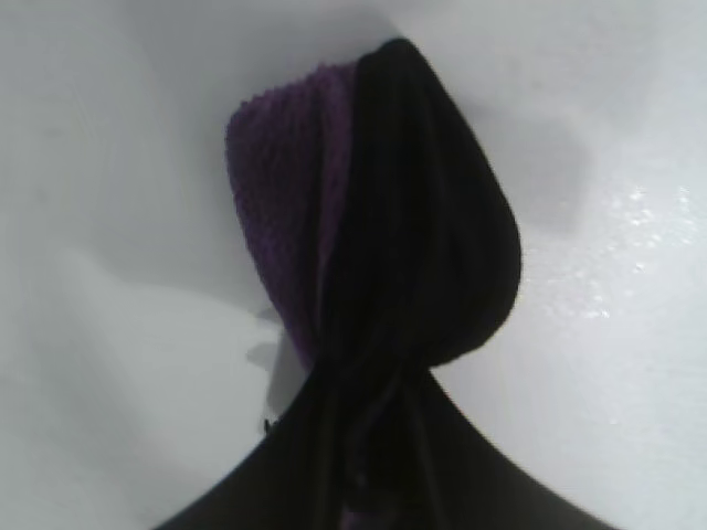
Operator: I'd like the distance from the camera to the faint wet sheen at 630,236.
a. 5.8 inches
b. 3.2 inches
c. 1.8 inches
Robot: a.
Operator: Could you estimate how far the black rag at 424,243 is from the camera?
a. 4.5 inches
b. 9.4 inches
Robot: a.
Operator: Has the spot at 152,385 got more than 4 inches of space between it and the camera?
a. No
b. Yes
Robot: b.
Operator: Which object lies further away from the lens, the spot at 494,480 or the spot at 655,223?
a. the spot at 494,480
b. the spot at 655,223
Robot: b.
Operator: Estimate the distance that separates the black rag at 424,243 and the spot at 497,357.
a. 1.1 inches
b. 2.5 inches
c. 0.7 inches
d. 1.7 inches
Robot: b.
